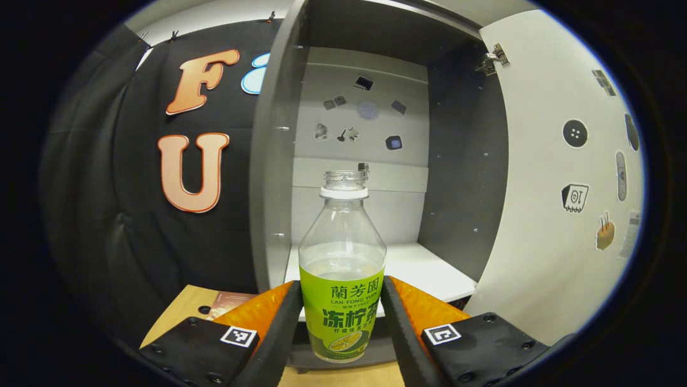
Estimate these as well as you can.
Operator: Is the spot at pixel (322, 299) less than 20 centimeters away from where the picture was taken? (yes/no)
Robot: Yes
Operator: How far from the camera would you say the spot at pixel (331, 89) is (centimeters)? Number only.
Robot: 45
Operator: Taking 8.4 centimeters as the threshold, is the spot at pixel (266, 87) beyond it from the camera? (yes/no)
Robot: Yes
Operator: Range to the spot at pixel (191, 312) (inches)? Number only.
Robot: 17
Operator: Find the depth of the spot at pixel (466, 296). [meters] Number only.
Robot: 0.29
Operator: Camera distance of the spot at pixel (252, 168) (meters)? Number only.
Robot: 0.17
